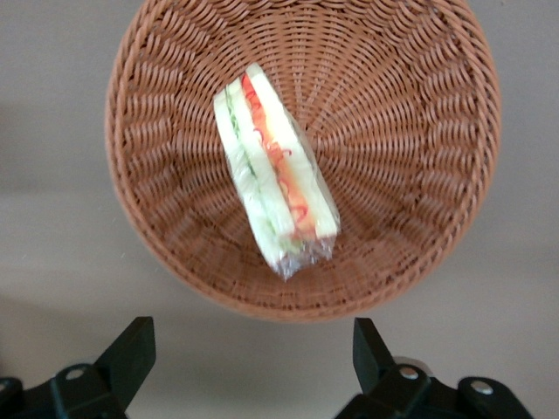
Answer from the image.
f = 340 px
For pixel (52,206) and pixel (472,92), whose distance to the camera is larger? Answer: Pixel (52,206).
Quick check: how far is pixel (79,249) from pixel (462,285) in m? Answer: 0.391 m.
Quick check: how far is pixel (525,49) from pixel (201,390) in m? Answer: 0.466 m.
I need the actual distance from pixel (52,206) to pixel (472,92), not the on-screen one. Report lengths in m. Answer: 0.379 m.
